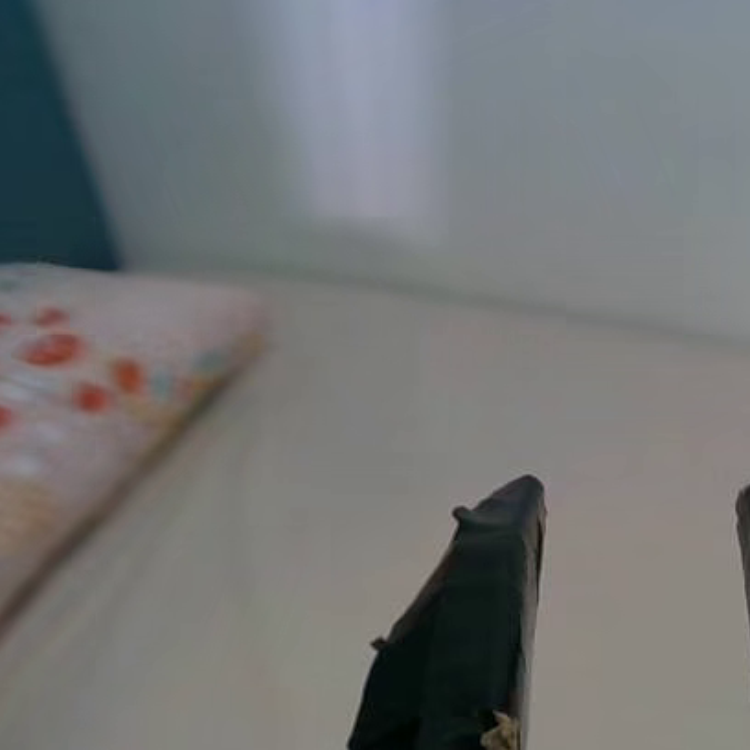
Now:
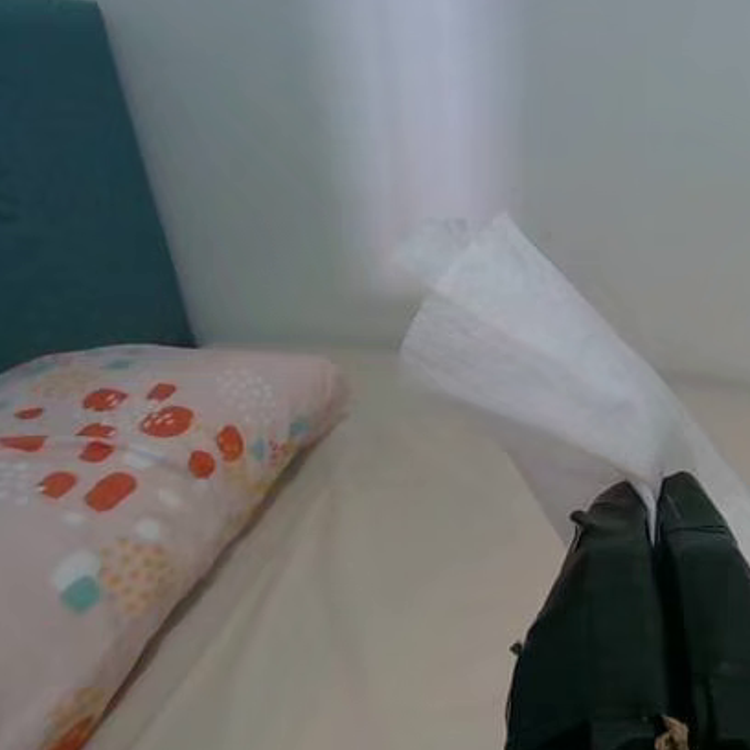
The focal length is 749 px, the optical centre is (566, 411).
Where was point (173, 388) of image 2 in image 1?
[65, 315]
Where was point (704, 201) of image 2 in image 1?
[654, 139]
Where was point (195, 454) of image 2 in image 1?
[84, 387]
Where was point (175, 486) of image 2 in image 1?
[58, 420]
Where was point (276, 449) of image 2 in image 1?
[180, 384]
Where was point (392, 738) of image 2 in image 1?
[274, 691]
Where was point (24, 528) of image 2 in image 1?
out of view
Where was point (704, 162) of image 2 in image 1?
[655, 97]
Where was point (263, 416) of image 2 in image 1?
[166, 349]
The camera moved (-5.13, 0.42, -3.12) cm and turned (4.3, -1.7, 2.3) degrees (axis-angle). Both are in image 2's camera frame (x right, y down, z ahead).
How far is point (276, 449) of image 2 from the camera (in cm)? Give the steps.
In image 1: (180, 384)
Lens distortion: small
With the camera's turn undone = (180, 384) rotated by (-4.3, 1.7, -2.3) degrees = (208, 455)
Shift in x = 208 - 276 = -68 px
Pixels from centre = 208 - 566 = -358 px
Depth = (focal length * move right - pixels from centre * move ahead) / shift = (749 * (-5.13) - (-358) * (-3.12)) / (-68) = (-3842.37 - 1116.96) / (-68) = -4959.33 / (-68) = 72.9 cm
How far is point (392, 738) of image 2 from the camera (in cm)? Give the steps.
In image 1: (274, 691)
Lens distortion: small
With the camera's turn undone = (274, 691) rotated by (-4.3, 1.7, -2.3) degrees = (303, 765)
Shift in x = 303 - 392 = -89 px
Pixels from centre = 303 - 566 = -263 px
Depth = (focal length * move right - pixels from centre * move ahead) / shift = (749 * (-5.13) - (-263) * (-3.12)) / (-89) = (-3842.37 - 820.56) / (-89) = -4662.93 / (-89) = 52.4 cm
